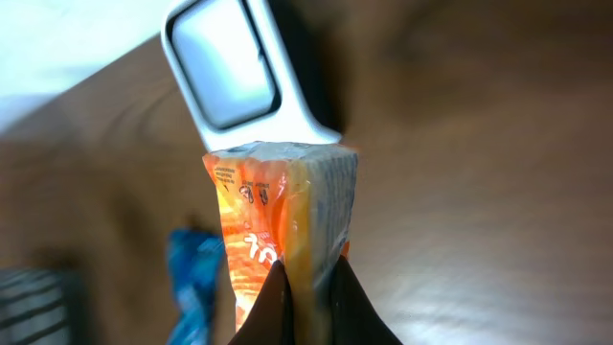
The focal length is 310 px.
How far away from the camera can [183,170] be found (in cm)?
33.9

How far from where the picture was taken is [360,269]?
0.244 m

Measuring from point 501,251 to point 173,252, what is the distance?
28.6 cm

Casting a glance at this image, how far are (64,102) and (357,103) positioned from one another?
462mm

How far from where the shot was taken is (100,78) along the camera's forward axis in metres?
0.409

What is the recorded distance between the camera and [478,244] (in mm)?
202

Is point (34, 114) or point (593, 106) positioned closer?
point (593, 106)

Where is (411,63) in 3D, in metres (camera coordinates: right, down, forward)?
(0.075, -0.075, 0.217)

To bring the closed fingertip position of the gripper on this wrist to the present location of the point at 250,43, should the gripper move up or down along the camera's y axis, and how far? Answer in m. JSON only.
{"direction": "up", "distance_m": 0.110}

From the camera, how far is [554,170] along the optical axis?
181 mm

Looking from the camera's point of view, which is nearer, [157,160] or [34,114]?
[157,160]

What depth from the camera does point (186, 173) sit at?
33.7cm

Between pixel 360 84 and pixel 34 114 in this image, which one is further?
pixel 34 114

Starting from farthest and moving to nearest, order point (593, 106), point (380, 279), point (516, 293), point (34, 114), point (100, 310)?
1. point (34, 114)
2. point (100, 310)
3. point (380, 279)
4. point (516, 293)
5. point (593, 106)

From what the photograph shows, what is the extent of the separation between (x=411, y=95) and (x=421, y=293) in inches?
5.57

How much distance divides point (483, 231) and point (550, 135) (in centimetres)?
6.9

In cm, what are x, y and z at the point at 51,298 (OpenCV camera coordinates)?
(-36.4, 18.3, 44.3)

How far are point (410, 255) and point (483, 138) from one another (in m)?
0.094

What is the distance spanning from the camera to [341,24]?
0.791 ft

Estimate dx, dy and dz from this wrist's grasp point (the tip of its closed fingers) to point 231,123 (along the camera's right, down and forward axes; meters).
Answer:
(-0.048, -0.067, 0.113)

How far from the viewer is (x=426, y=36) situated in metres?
0.211

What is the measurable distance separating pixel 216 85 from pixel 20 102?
1.555 ft

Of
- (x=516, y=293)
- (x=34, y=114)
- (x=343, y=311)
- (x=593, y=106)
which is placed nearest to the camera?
(x=343, y=311)

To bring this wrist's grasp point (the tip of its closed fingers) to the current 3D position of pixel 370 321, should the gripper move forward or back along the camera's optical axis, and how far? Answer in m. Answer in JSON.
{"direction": "back", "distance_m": 0.037}

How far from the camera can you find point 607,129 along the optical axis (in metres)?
0.169

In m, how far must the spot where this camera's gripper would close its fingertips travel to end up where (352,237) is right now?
0.157

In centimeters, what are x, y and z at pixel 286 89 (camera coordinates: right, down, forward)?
(-1.0, -4.9, 18.8)
